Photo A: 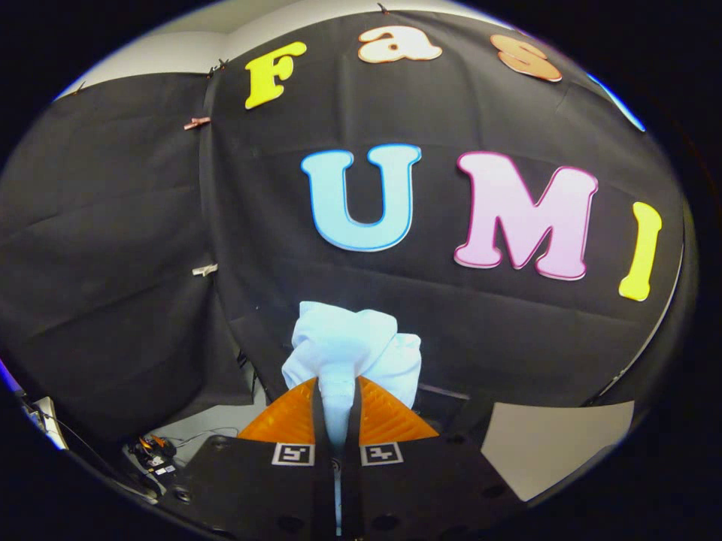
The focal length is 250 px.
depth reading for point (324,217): 68 cm
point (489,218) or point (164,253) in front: Point (489,218)
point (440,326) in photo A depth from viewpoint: 65 cm
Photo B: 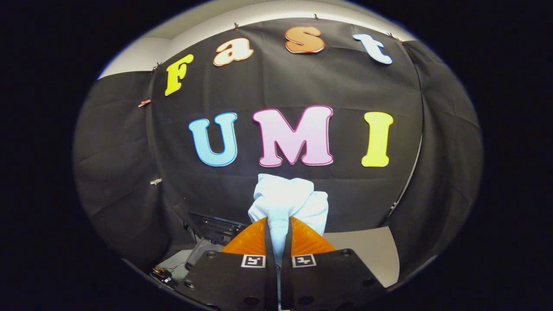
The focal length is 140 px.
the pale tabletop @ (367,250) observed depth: 27 cm
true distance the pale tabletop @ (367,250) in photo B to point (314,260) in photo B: 38 cm
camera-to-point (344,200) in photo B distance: 68 cm
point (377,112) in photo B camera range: 50 cm
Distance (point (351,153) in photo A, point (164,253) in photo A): 77 cm
